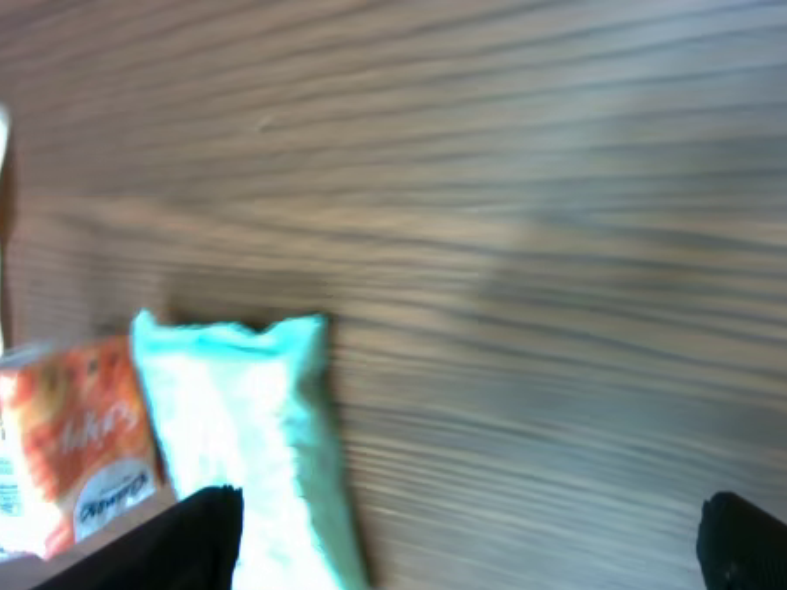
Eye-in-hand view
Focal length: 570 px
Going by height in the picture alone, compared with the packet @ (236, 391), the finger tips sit lower.
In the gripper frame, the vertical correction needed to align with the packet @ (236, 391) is 3 cm down.
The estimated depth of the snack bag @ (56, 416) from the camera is 21 cm.
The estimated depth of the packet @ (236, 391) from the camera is 19 cm.
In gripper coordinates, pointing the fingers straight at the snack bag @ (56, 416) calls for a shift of 15 cm to the left and 5 cm down.
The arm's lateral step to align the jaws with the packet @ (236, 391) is 8 cm to the left.
